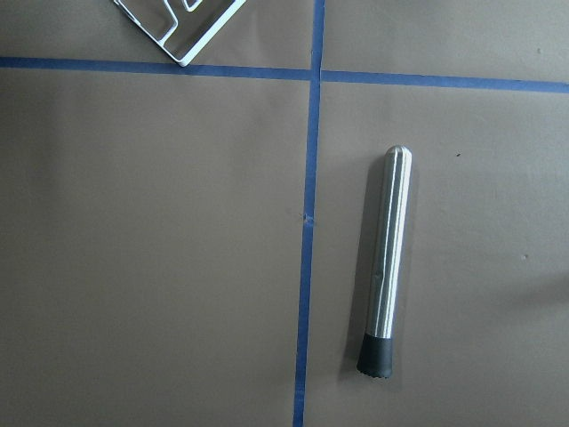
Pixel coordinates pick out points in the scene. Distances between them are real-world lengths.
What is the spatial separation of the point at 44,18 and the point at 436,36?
358 millimetres

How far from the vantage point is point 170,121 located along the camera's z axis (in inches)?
14.96

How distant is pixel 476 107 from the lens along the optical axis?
0.381 meters

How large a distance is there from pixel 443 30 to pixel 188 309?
1.141ft

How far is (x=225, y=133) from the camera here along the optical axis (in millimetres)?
381

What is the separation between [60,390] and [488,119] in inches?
18.65

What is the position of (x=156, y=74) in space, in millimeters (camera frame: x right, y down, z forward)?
(-117, -129, 378)

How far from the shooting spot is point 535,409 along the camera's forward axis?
0.393 m

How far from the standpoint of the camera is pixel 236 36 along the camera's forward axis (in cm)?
37.7

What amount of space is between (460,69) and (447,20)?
0.154 feet

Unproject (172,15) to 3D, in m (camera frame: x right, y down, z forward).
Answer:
(-0.101, -0.180, 0.371)

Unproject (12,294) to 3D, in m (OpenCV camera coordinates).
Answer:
(-0.254, 0.073, 0.385)

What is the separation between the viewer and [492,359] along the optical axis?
391mm

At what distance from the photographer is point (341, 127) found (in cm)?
38.1

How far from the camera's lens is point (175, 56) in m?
0.376

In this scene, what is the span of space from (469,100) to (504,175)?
0.250 feet

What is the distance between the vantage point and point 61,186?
0.382 m

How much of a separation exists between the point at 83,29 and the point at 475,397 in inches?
19.69
